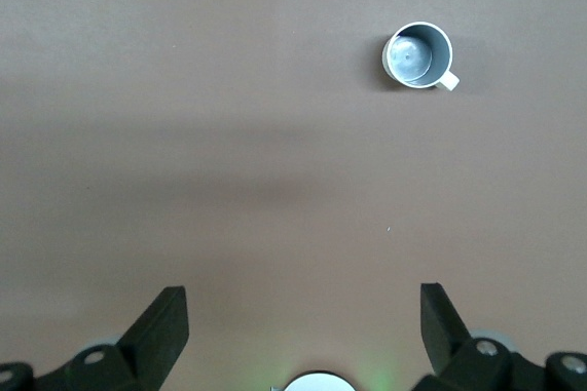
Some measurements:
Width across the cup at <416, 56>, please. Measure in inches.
3.7 in.
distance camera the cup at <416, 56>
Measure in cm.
58.2 cm.
